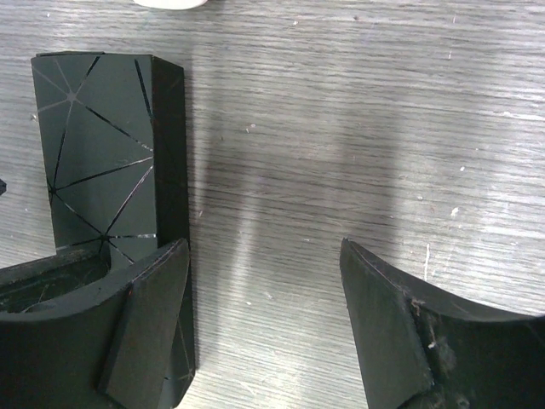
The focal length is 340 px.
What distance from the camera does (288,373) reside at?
0.565 feet

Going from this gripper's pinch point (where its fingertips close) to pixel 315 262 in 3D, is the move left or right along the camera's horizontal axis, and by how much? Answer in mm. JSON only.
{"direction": "right", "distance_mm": 24}

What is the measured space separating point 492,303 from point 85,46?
21.9 centimetres

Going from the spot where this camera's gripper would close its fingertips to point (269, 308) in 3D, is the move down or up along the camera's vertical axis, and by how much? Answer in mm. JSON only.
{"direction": "down", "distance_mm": 32}

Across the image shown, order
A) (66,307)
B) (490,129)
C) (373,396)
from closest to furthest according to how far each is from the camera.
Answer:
(66,307) < (373,396) < (490,129)

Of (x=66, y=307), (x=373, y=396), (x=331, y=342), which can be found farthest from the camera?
(x=331, y=342)

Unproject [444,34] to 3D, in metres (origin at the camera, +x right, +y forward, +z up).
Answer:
(0.067, 0.125, 0.066)

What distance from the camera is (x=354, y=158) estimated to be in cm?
14.2

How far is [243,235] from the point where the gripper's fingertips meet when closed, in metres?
0.016

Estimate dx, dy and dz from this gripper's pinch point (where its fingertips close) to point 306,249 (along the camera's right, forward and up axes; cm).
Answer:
(2.0, 0.6, -0.1)

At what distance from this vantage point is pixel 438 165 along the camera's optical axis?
135 millimetres

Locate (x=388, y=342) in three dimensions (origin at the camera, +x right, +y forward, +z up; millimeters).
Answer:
(33, 91, -37)

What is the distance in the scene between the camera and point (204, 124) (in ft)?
0.504

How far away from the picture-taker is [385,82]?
133 mm

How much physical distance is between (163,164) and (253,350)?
10.5 cm

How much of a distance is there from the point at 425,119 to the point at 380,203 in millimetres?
38

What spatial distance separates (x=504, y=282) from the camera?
13.9 cm

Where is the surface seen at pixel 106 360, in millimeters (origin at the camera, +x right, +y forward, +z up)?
(-37, 77, -35)

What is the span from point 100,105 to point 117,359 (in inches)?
3.65

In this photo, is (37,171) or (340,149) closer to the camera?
(340,149)

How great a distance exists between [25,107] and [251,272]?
0.146m

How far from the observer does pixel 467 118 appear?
12.9cm

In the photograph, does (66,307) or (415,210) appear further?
(415,210)

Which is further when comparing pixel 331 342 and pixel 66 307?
pixel 331 342

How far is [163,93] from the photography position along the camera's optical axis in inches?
5.25

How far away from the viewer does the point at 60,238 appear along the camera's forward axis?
14.3 cm

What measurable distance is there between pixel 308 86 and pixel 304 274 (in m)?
0.084
